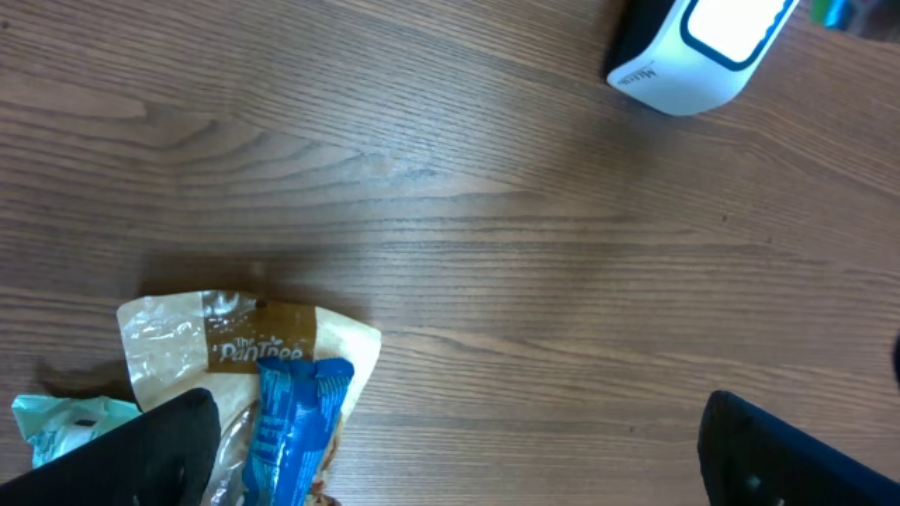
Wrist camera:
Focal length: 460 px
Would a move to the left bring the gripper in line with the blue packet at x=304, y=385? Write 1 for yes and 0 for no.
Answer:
1
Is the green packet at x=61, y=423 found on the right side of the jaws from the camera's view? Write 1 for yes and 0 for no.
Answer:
0
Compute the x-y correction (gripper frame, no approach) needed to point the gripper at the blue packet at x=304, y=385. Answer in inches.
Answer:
The in-plane displacement from the gripper axis to the blue packet at x=304, y=385 amounts to 3.5 in left and 4.7 in down.
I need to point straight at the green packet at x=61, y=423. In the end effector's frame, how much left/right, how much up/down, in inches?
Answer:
The gripper should go 8.8 in left and 5.1 in down.
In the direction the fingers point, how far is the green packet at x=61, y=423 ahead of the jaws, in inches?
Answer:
Looks like 4.6 in.
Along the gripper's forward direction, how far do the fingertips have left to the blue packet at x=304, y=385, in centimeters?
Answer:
About 14.0 cm, forward only.
